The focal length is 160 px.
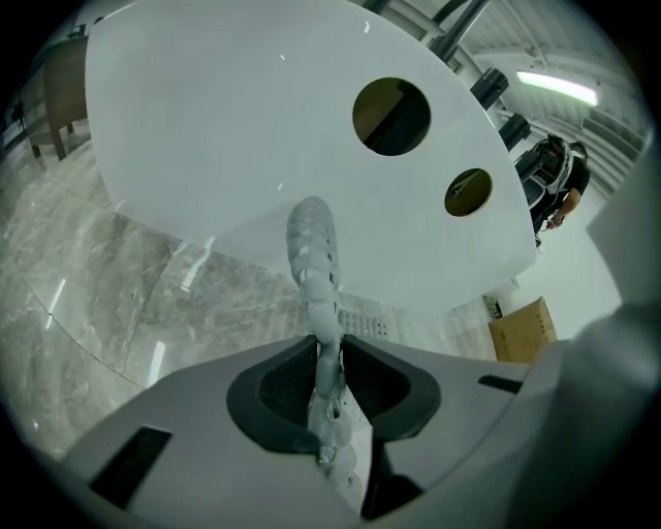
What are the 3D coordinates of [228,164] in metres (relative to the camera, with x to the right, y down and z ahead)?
(-0.168, -0.165, 0.208)

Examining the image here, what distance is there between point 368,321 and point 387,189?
1.426ft

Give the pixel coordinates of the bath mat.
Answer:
(315, 263)

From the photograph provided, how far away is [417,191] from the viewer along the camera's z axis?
0.777ft

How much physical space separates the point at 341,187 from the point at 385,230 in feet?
0.44

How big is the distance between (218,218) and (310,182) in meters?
0.23

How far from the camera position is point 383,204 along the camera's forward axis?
10.38 inches

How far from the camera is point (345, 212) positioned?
284mm

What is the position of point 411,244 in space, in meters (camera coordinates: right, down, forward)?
(0.192, -0.044, 0.339)

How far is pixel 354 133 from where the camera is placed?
17.6cm

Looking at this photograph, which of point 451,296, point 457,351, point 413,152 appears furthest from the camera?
point 457,351

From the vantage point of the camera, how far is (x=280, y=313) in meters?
0.40

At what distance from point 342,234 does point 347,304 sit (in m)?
0.28

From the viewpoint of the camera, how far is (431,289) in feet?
1.66

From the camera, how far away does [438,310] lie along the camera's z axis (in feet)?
2.21

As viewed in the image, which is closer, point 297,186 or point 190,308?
point 297,186

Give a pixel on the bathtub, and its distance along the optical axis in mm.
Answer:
[257,135], 177 mm

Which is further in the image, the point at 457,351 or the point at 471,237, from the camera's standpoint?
the point at 457,351

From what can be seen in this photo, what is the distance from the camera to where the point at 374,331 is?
510mm
